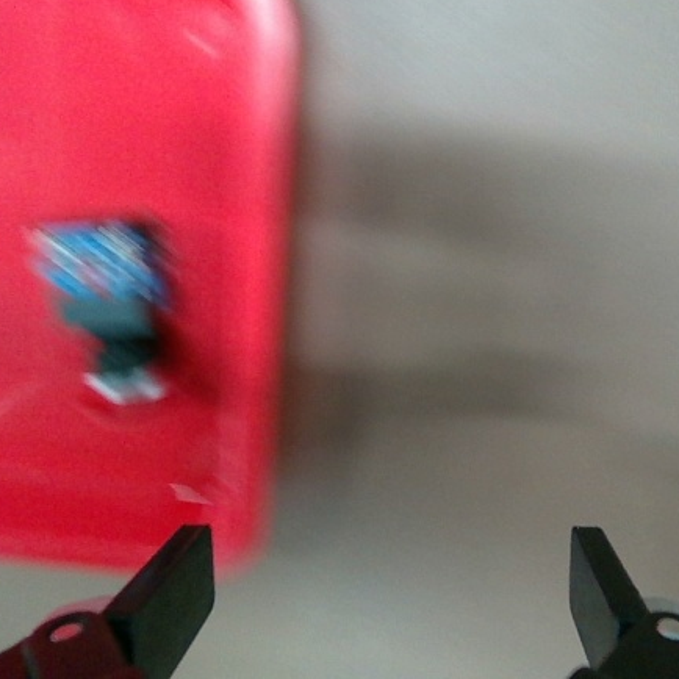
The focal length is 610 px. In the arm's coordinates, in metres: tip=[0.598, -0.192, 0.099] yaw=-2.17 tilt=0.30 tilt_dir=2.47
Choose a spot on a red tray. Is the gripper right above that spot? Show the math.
Red tray: at (111, 68)
Spot straight below the gripper: (411, 364)
Error right in the image ≈ -0.105 m
Error up in the image ≈ 0.121 m
Image right, in the arm's axes = (cos(yaw), sin(yaw)) = (cos(-2.17), sin(-2.17)) = (-0.564, -0.826)
Image up, in the arm's axes = (-sin(yaw), cos(yaw)) = (0.826, -0.564)
Move = error right × image right + error up × image up = -0.105 × (-0.564, -0.826) + 0.121 × (0.826, -0.564) = (0.159, 0.018) m
New position = tip + move = (0.598, -0.192) + (0.159, 0.018) = (0.757, -0.174) m
Distance to move = √(0.159² + 0.018²) = 0.160 m
Lined up (within 0.02 m)? 0.160 ≥ 0.02, so no
